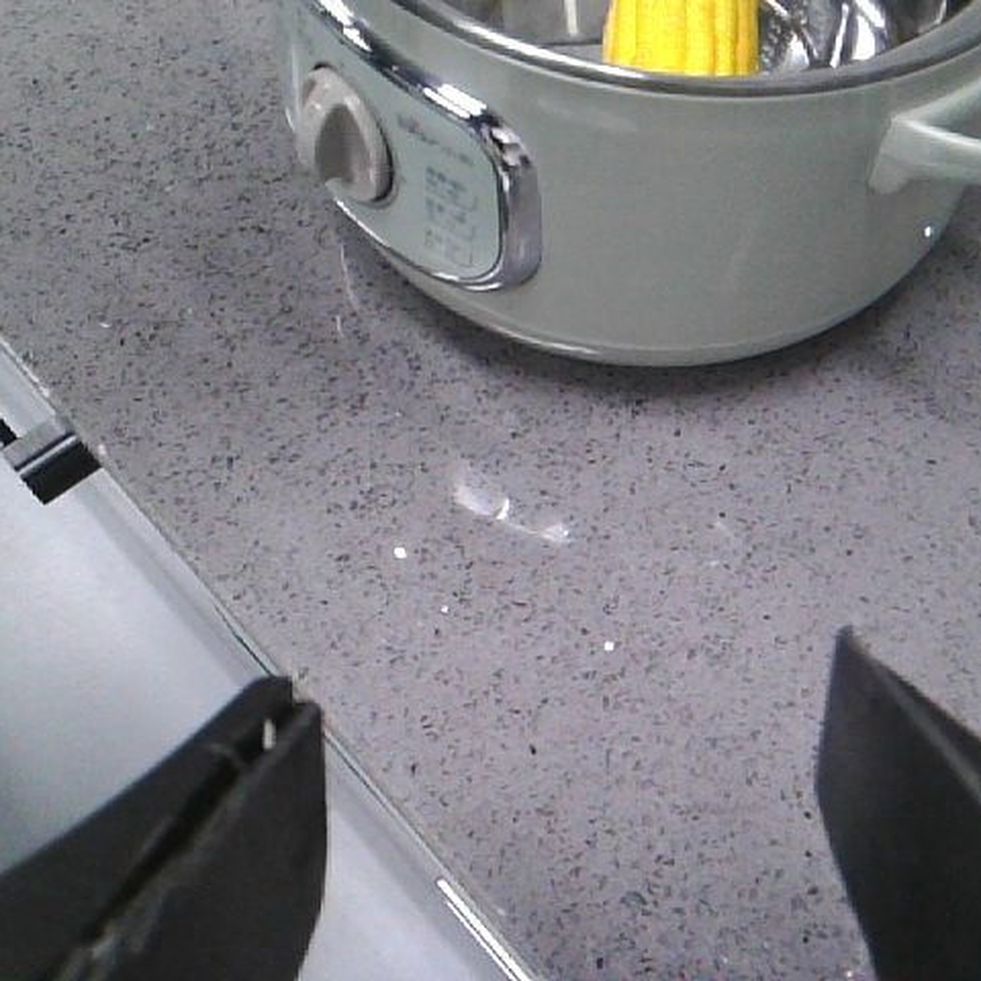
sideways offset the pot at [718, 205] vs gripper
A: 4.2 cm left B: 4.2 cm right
B
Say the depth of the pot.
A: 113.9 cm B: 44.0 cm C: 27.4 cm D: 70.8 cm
C
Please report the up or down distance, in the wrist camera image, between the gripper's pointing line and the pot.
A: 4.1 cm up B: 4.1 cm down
A
